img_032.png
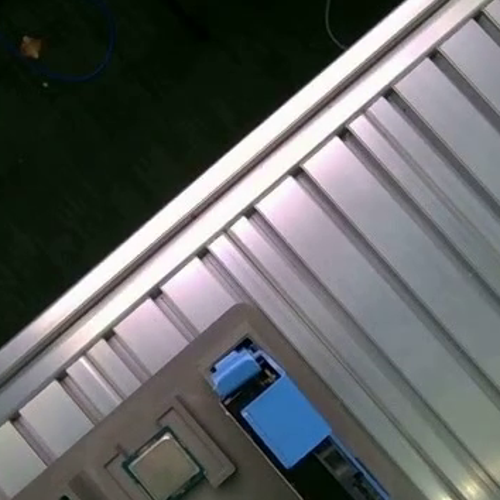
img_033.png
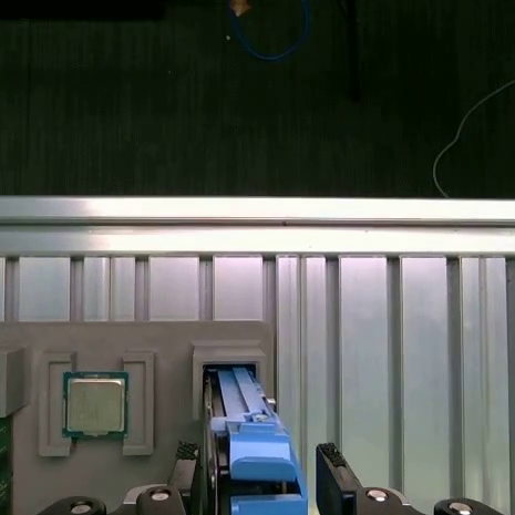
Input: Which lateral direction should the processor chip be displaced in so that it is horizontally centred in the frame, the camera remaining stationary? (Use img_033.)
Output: Right
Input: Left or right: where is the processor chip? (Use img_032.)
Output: Left
